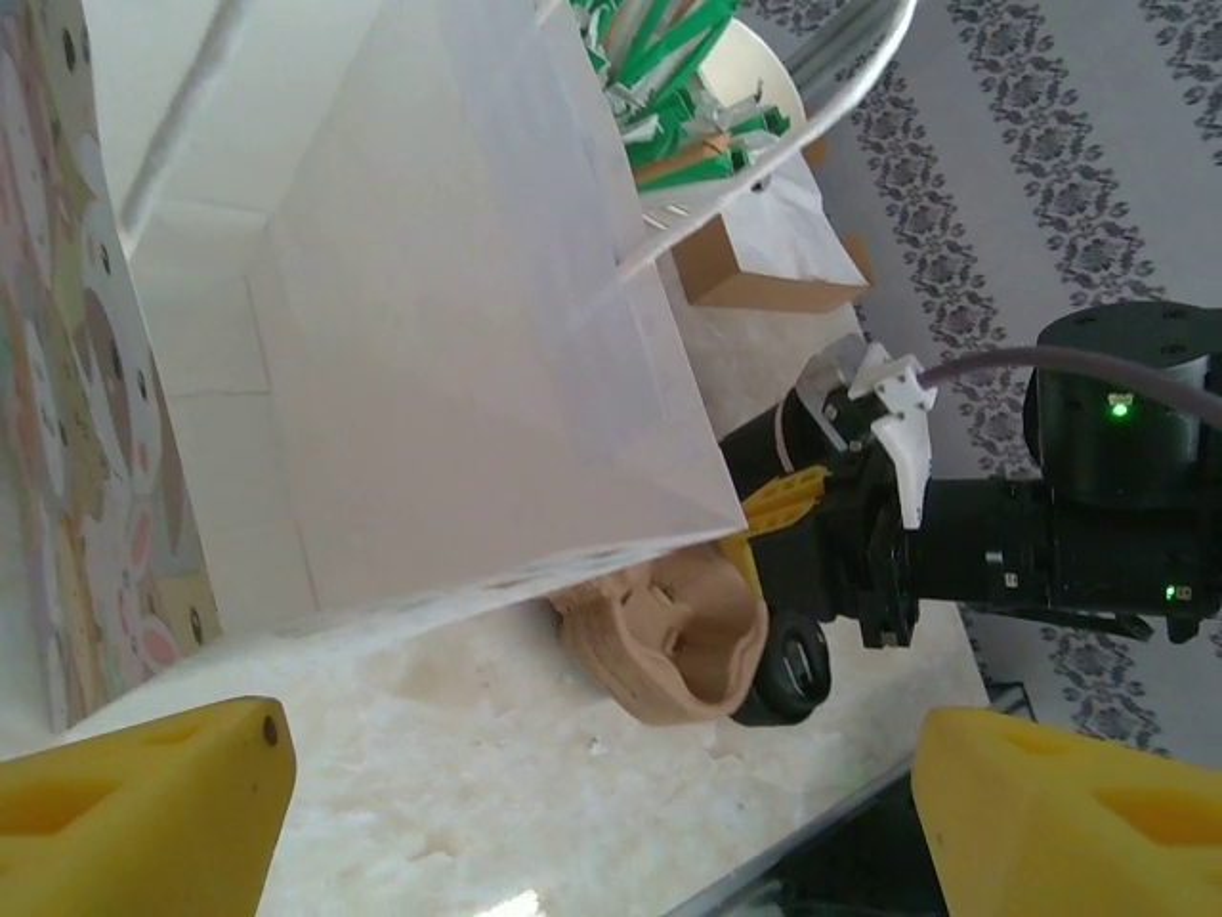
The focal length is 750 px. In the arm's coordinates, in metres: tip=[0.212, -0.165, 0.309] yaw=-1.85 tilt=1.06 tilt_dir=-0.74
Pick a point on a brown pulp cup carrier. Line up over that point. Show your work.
Brown pulp cup carrier: pixel (669, 631)
Where the gripper would land: (157, 789)
Offset right in the picture ≈ 0.242 m
Offset up in the picture ≈ 0.091 m
Picture right, in the arm's axes = (cos(yaw), sin(yaw)) = (cos(-1.85), sin(-1.85)) = (-0.276, -0.961)
Picture up, in the arm's axes = (-sin(yaw), cos(yaw)) = (0.961, -0.276)
Move = offset right × picture right + offset up × picture up = 0.242 × (-0.276, -0.961) + 0.091 × (0.961, -0.276) = (0.021, -0.258) m
Target = tip + move = (0.212, -0.165) + (0.021, -0.258) = (0.233, -0.423) m
Distance to move = √(0.021² + (-0.258)²) = 0.259 m
Lined up before moving (within 0.02 m)? 0.259 ≥ 0.02, so no
